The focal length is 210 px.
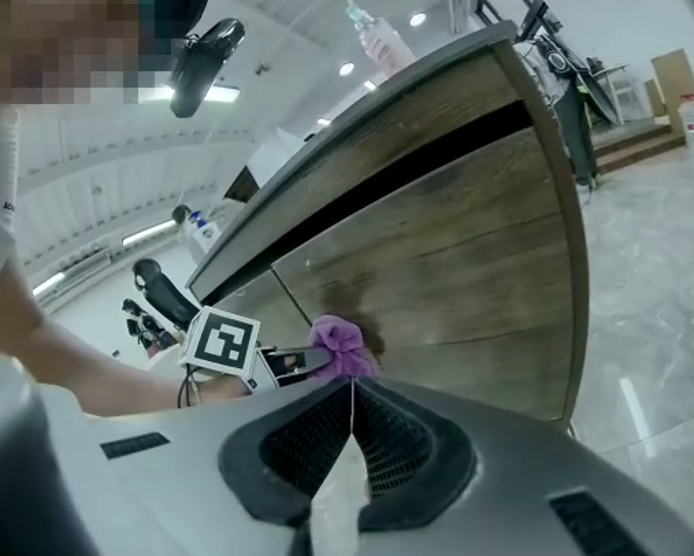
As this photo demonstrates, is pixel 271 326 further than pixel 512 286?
Yes

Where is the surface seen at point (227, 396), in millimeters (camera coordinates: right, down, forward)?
(-128, 128, 189)

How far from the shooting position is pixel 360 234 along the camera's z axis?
0.23 meters

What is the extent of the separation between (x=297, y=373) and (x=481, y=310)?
23.2 centimetres

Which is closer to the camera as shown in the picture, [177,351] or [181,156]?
[177,351]

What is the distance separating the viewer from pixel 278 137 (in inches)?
115.36

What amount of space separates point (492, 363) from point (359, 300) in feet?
0.67

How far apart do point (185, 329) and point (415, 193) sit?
5.117 feet

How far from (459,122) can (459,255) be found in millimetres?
124

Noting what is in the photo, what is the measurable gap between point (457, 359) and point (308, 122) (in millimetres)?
4459

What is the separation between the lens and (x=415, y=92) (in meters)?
0.14

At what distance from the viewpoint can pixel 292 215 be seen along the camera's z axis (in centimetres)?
25.3

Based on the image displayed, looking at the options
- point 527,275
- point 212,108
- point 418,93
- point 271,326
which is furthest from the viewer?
point 212,108

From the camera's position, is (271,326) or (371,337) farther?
(271,326)

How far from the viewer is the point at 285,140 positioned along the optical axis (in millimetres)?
3046

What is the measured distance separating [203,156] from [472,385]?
4291 mm

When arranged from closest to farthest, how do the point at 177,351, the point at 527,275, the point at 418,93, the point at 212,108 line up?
the point at 418,93
the point at 527,275
the point at 177,351
the point at 212,108

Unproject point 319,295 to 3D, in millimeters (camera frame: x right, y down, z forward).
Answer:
(-41, 26, 307)

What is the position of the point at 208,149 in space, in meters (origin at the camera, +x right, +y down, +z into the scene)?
(-2.302, -2.115, 2.732)

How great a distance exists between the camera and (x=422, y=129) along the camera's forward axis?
5.97 inches

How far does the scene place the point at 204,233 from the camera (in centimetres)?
53.7

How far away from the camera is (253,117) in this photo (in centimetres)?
266.9

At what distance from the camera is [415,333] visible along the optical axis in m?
0.27
